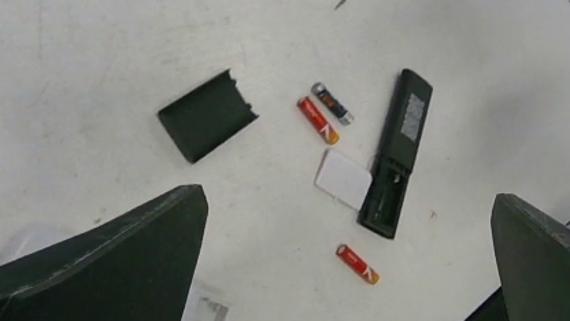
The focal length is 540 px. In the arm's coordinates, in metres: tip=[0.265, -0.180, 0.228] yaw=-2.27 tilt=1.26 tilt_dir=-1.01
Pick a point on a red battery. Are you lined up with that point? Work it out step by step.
Red battery: pixel (304, 103)
Where the gripper would land, going straight down: (98, 237)
Error right in the picture ≈ 0.134 m
Error up in the picture ≈ 0.109 m
Picture right, in the arm's axes = (cos(yaw), sin(yaw)) = (cos(-2.27), sin(-2.27)) = (-0.644, -0.765)
Picture up, in the arm's axes = (-sin(yaw), cos(yaw)) = (0.765, -0.644)
Move = error right · picture right + error up · picture up = 0.134 · (-0.644, -0.765) + 0.109 · (0.765, -0.644) = (-0.003, -0.173) m
New position = tip + move = (0.265, -0.180) + (-0.003, -0.173) = (0.262, -0.353) m
Length of the move = √((-0.003)² + (-0.173)²) = 0.173 m
Lined up (within 0.02 m)? 0.173 ≥ 0.02, so no
